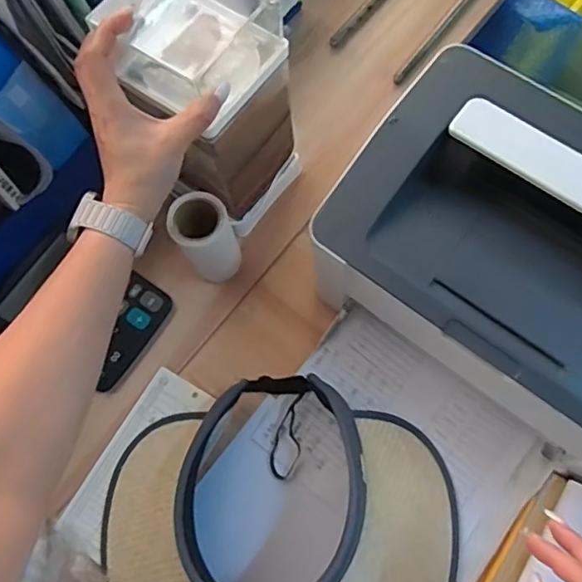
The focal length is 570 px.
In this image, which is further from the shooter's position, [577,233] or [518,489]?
[518,489]

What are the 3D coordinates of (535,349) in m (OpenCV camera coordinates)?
(0.180, 0.043, 0.417)

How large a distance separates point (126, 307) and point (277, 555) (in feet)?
0.914

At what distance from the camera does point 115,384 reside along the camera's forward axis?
58.1 cm

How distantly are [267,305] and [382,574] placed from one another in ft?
0.881

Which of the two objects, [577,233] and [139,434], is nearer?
[577,233]

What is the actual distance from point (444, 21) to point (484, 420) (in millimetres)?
475

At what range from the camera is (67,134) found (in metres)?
0.543

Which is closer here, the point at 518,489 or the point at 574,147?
the point at 574,147

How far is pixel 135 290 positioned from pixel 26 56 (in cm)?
23.8

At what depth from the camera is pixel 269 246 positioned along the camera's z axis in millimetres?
616

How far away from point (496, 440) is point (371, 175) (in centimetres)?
27.4

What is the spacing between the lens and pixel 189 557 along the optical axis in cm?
43.7

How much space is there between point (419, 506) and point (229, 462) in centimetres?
17.8

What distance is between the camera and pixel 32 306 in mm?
373

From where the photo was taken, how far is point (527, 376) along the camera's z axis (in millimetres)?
407

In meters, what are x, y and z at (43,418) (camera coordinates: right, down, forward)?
(-0.146, 0.075, 0.347)

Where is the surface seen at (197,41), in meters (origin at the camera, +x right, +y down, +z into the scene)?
(-0.077, -0.206, 0.464)

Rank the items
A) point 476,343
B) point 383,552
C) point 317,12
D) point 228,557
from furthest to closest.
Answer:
point 317,12 > point 228,557 > point 383,552 > point 476,343

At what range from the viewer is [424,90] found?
453mm

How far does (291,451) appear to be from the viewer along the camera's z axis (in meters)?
0.546

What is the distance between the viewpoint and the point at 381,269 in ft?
1.433

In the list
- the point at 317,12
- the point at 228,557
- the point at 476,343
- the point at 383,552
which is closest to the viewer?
the point at 476,343
